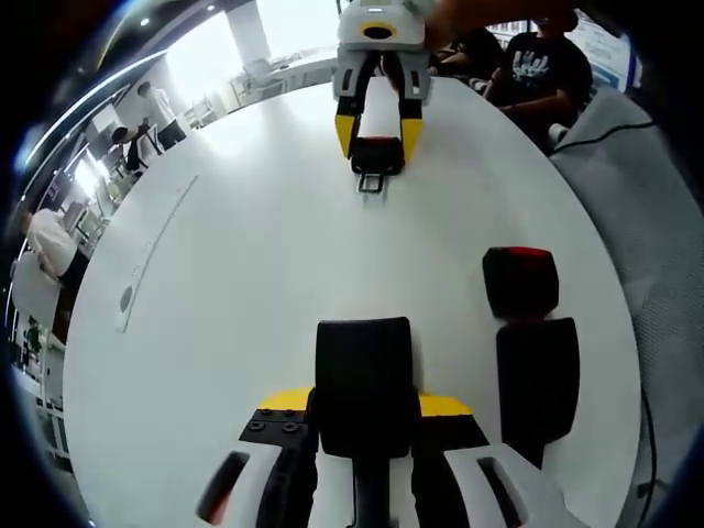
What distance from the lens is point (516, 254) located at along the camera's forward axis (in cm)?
12.3

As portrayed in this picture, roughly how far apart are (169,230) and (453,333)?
1.181 feet

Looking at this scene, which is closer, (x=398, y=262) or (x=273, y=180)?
(x=398, y=262)

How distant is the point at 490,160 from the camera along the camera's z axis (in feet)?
0.71

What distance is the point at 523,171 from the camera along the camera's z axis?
204mm

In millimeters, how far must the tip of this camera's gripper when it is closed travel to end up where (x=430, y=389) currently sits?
36

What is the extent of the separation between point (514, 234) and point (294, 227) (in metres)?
0.19

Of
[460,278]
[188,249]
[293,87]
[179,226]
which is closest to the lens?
[460,278]

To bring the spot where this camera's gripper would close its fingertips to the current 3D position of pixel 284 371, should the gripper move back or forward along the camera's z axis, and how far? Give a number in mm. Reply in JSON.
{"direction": "forward", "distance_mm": 22}

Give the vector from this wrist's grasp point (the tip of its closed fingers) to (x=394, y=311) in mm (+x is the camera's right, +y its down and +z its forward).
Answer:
(16, -39, 32)

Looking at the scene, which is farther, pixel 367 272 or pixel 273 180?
pixel 273 180

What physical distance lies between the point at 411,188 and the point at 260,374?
198mm

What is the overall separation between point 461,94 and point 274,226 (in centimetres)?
47.6

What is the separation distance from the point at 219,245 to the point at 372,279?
0.528 ft

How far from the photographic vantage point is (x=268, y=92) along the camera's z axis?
1.62m

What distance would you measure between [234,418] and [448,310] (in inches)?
6.49

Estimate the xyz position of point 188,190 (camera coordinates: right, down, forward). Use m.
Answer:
(-0.288, -0.149, 0.281)

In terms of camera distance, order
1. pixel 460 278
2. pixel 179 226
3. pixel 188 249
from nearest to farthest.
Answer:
pixel 460 278, pixel 188 249, pixel 179 226

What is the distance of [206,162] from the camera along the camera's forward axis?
32.3 centimetres

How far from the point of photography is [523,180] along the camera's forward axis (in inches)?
7.70

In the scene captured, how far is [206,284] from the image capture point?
18.0 centimetres

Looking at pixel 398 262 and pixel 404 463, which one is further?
pixel 398 262

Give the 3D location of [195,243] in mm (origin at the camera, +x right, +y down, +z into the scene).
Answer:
(-191, -43, 211)

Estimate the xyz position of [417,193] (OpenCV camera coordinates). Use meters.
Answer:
(0.048, -0.080, 0.197)

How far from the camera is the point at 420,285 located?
0.15m

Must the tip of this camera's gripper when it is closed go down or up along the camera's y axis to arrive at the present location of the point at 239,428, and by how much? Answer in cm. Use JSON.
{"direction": "down", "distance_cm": 4.3}

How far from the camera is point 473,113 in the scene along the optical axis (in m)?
0.28
